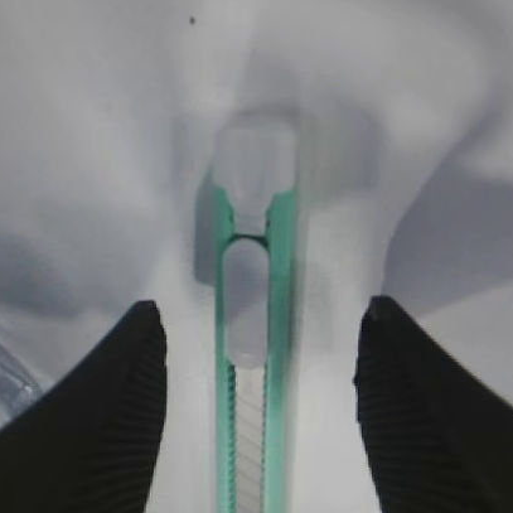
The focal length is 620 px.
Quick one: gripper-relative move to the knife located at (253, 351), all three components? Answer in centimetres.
left: 0.0 cm; down: 1.0 cm; forward: 0.1 cm
